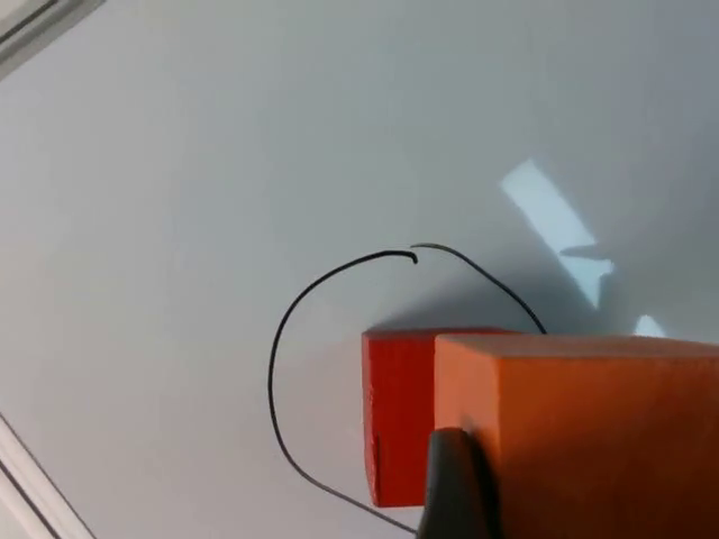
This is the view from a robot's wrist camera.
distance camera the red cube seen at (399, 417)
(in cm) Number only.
20
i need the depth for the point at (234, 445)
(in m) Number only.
0.25
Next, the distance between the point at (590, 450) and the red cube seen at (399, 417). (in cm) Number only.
10
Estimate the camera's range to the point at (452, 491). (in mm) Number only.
91
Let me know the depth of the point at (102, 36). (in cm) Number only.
26
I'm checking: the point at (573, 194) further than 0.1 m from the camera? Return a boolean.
True
